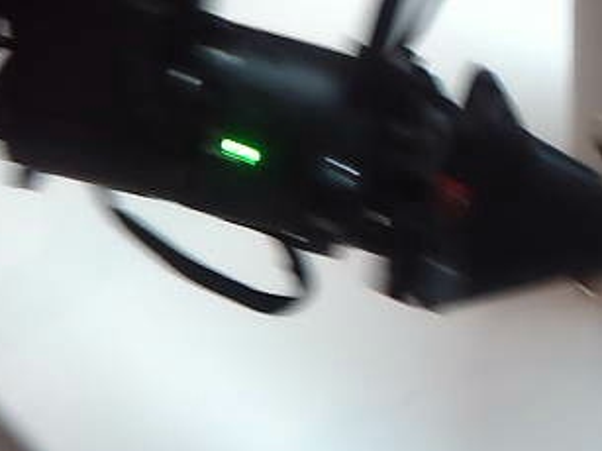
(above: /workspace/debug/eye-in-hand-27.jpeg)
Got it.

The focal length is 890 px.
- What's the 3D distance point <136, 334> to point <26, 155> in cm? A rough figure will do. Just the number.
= 29
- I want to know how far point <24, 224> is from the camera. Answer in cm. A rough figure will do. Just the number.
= 61
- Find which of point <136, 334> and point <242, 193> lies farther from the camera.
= point <136, 334>
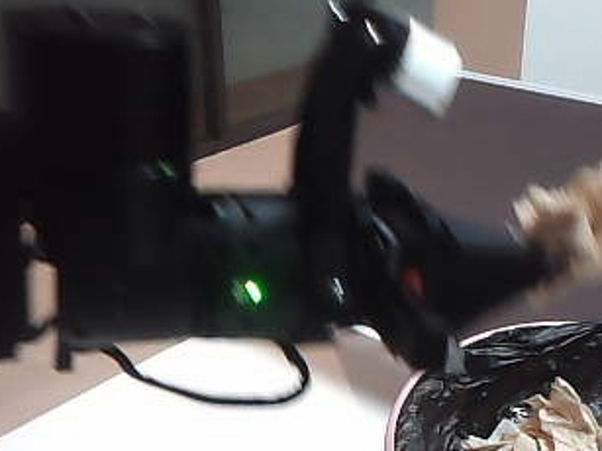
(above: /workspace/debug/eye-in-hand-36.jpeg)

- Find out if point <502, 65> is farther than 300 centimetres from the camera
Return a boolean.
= False
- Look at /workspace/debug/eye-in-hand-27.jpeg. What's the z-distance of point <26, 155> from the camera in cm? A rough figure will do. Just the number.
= 24
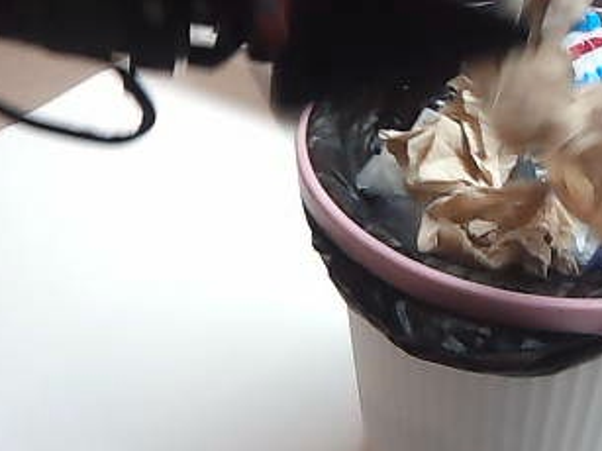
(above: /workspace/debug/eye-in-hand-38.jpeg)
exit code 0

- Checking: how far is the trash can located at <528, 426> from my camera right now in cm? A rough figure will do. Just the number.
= 40
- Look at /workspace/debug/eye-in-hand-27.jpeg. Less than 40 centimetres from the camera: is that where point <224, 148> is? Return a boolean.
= True
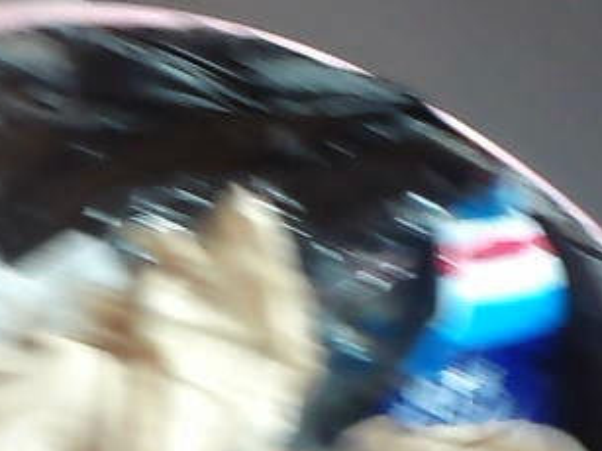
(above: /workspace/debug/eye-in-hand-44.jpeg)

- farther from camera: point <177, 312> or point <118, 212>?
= point <118, 212>
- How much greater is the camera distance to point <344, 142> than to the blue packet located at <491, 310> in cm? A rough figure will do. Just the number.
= 4
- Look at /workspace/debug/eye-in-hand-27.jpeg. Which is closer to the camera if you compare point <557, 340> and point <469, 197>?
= point <469, 197>
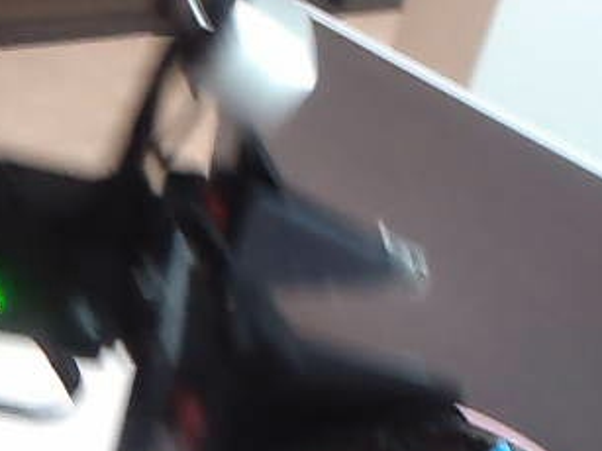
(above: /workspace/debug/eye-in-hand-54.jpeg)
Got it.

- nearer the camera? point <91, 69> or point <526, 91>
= point <526, 91>
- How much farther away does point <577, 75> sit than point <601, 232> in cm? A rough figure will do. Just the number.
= 134
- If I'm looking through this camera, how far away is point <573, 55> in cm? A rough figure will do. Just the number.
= 195
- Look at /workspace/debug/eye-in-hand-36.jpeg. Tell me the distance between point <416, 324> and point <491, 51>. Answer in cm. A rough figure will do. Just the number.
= 200
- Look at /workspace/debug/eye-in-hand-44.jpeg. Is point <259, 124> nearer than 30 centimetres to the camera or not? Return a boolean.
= True
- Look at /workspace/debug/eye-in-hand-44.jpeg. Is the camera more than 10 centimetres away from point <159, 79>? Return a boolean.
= True
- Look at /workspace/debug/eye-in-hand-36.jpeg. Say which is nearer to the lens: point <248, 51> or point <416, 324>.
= point <416, 324>
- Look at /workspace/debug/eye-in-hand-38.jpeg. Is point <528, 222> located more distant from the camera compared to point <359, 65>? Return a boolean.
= True
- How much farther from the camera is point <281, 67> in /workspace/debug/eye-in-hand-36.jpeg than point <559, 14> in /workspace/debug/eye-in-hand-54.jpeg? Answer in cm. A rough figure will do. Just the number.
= 228
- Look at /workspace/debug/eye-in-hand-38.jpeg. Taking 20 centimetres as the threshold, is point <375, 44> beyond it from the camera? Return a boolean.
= True
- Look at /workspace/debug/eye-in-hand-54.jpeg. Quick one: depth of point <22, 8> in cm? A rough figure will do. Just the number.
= 331
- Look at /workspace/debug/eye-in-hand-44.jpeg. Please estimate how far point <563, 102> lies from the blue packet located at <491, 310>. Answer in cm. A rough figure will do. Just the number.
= 27
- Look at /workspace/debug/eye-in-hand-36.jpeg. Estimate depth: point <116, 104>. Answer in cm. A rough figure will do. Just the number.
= 28
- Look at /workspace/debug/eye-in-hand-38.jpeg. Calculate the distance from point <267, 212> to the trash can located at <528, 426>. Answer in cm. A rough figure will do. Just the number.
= 44
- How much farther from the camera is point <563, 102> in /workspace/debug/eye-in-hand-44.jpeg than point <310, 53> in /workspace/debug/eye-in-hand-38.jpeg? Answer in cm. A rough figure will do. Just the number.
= 19
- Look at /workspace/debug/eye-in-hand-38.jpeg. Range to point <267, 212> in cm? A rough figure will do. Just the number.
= 81
